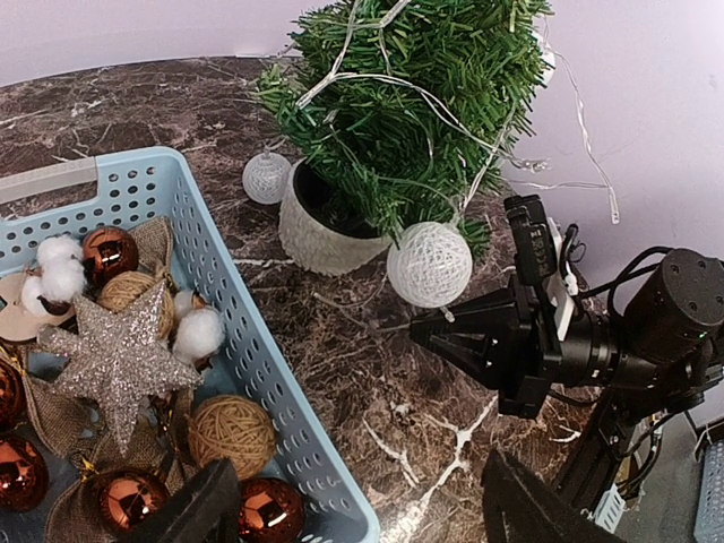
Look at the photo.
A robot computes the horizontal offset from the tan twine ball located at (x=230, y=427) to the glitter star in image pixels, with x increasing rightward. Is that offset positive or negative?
negative
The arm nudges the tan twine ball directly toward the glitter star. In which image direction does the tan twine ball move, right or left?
left
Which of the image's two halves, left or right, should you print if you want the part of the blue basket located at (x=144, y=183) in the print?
left
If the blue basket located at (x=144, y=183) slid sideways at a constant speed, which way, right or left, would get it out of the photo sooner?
left
